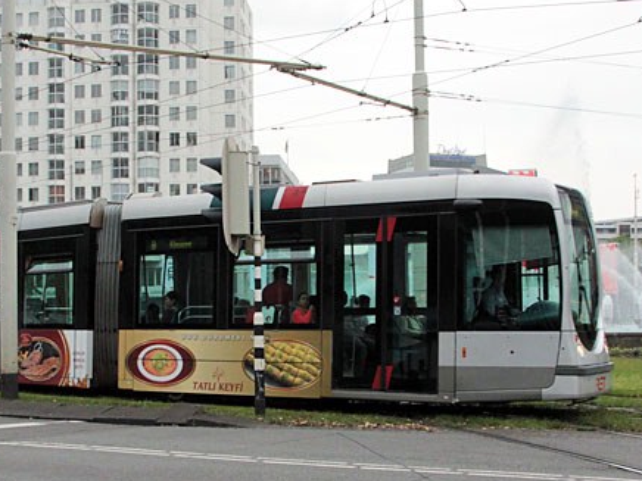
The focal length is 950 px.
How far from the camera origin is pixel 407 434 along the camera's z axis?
41.3 feet

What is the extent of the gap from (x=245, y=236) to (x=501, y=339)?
404 cm

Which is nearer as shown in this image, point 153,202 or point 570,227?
point 570,227

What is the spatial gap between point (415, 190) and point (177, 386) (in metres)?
5.36

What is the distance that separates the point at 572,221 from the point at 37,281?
9822mm

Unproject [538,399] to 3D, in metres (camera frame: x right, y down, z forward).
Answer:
(3.06, 2.26, 13.49)

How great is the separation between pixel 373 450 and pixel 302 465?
1411 mm

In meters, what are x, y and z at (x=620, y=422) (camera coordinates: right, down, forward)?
(4.32, 2.65, 13.83)

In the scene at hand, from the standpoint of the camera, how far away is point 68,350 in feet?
56.6

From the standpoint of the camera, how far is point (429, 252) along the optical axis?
45.3 feet

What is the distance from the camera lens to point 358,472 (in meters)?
9.25

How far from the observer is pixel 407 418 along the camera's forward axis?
1430 centimetres

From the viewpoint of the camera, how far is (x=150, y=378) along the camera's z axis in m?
16.2

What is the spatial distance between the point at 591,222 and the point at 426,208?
104 inches

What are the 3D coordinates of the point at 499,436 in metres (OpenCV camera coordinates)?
(2.35, 2.58, 12.49)

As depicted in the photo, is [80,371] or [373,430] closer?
[373,430]

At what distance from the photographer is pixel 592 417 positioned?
47.7ft

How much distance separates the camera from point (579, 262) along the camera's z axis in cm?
1383

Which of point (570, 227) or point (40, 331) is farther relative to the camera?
point (40, 331)

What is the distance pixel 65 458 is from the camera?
33.6ft

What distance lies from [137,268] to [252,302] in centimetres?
240
